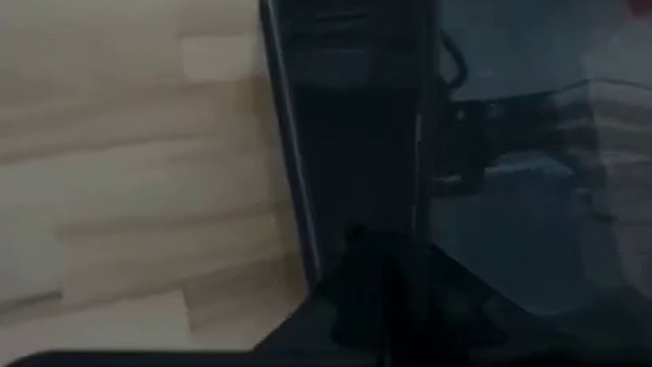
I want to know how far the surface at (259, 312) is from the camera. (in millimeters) 260 mm.
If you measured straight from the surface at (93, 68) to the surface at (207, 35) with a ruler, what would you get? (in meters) 0.056 m.
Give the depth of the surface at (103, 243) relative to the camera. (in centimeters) 24.2 cm.
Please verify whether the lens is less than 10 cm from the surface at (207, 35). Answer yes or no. No.
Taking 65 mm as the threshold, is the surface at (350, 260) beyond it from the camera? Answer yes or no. Yes.
